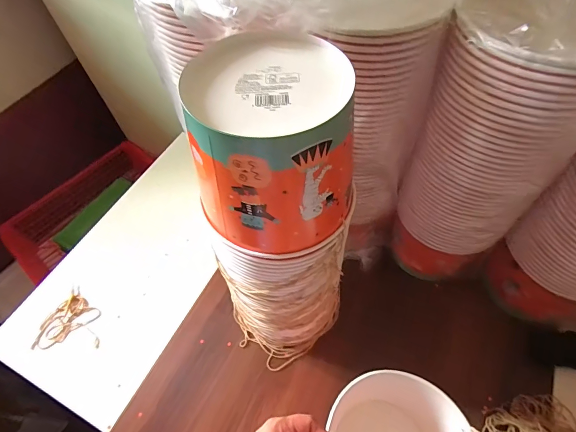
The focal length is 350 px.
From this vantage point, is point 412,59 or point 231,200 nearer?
point 231,200

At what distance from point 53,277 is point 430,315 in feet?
2.238

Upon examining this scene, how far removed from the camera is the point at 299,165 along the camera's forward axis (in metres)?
0.248

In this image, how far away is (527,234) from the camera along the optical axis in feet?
1.503

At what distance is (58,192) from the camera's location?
1.054m

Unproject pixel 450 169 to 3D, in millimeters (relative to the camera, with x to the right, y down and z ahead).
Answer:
(185, -53, 395)

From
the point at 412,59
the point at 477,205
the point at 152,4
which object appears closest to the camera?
the point at 412,59

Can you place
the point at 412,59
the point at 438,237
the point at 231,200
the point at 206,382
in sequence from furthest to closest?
the point at 206,382
the point at 438,237
the point at 412,59
the point at 231,200

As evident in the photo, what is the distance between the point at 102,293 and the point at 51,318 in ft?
0.278

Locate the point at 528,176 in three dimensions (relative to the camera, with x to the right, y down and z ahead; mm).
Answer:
(248, -41, 360)

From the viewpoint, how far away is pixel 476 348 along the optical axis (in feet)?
1.839

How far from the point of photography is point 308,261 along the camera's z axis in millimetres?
343

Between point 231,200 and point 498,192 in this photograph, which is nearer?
point 231,200

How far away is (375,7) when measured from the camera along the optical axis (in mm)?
293

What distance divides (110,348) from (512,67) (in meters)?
0.654

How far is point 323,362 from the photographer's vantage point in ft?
1.784

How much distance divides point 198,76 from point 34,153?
0.986m

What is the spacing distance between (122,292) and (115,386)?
16.1 cm

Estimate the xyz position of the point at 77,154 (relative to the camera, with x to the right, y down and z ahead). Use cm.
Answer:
(-67.7, -19.9, 112.2)

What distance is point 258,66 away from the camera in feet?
0.950

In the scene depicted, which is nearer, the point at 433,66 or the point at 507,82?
the point at 507,82

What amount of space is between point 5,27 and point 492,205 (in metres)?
1.236

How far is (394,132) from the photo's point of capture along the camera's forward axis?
1.279 ft
